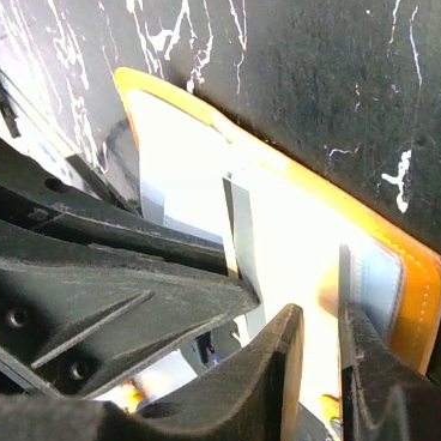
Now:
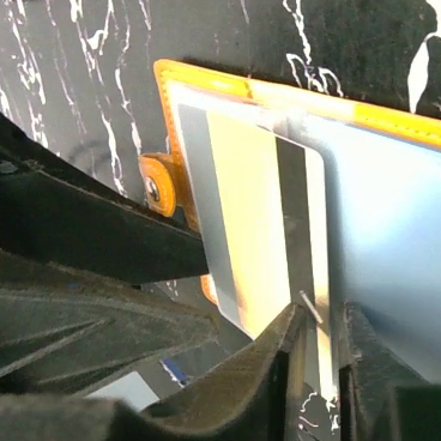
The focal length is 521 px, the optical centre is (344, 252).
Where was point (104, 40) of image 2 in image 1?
[174, 43]
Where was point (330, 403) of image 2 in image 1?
out of view
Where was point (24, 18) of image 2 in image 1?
out of view
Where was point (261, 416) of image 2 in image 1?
on the gripper
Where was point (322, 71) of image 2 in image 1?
out of view
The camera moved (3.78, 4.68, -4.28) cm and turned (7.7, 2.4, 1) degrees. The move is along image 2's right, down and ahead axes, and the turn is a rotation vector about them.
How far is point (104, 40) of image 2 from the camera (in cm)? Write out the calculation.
In image 1: (174, 43)
Lens distortion: small
Without the rotation = (174, 43) rotated by (-7.7, -2.4, -1) degrees = (154, 121)
Parallax in y = 121 - 40 = 81 px
Pixels from centre = 121 - 252 = -131 px
Depth = (focal length * move down - pixels from centre * move ahead) / parallax = (521 * 4.68 - (-131) * (-4.28)) / 81 = (2438.28 - 560.68) / 81 = 1877.6 / 81 = 23.2 cm
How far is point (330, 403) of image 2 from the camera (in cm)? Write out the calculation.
In image 1: out of view, so can't triangulate
Estimated depth ~ 19.5 cm
